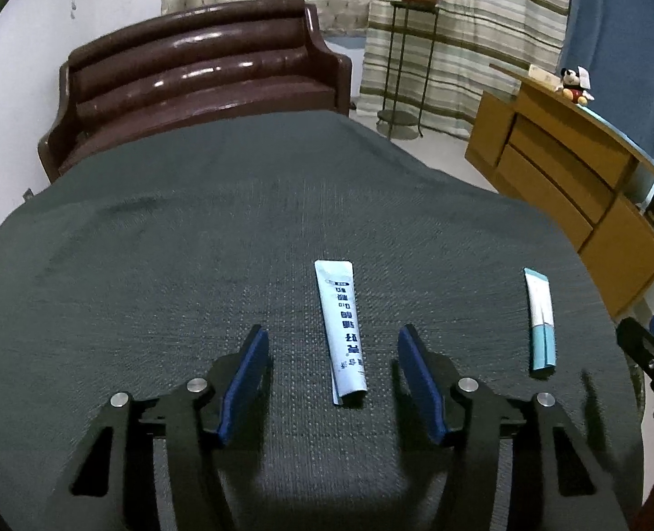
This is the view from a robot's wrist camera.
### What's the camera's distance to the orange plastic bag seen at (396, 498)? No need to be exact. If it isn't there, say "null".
null

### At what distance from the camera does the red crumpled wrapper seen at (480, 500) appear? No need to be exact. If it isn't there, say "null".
null

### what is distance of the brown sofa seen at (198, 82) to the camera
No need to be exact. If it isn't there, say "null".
Approximately 131 cm.

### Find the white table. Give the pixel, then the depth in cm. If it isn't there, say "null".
null

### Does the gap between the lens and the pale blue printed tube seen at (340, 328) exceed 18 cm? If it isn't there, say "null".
No.

